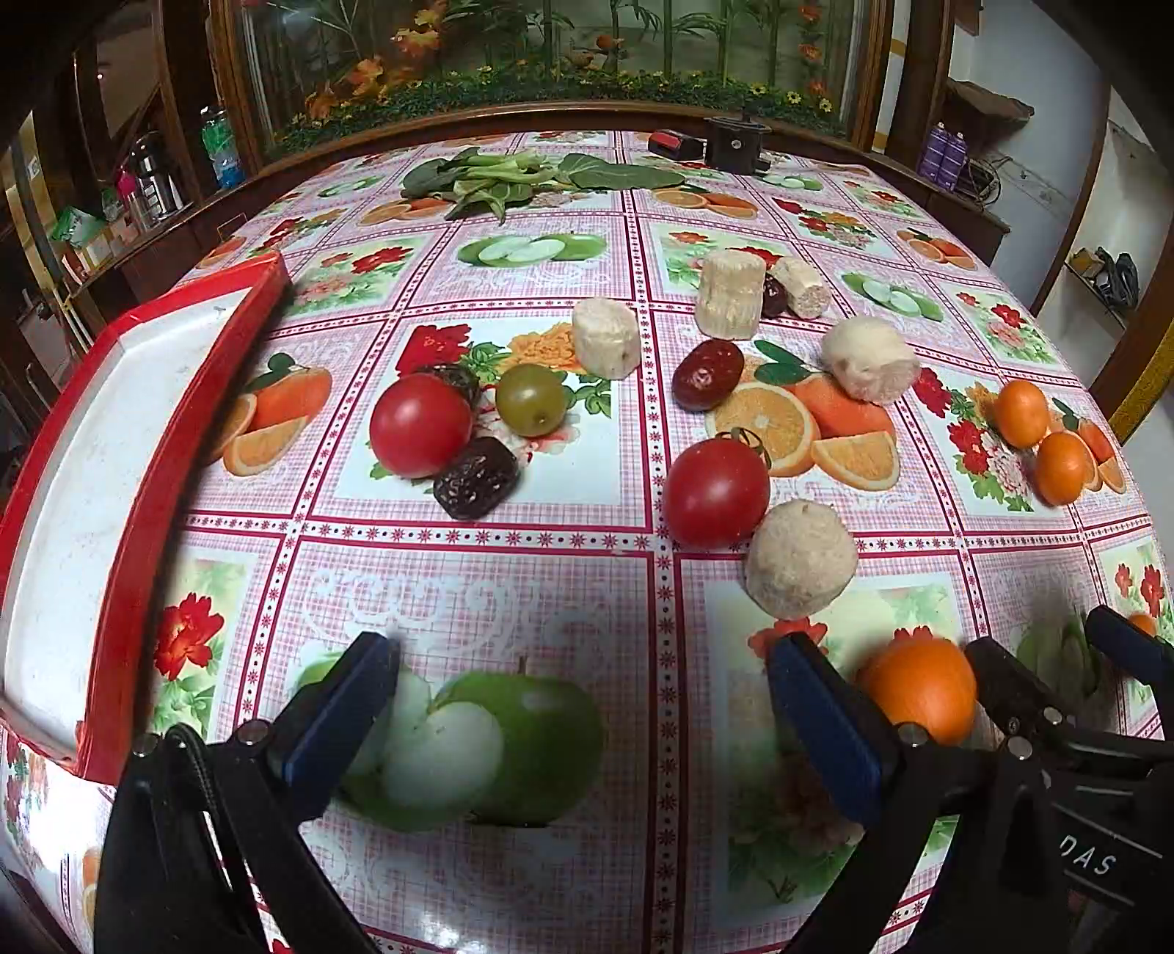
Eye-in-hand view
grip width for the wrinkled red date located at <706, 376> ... 20 mm.
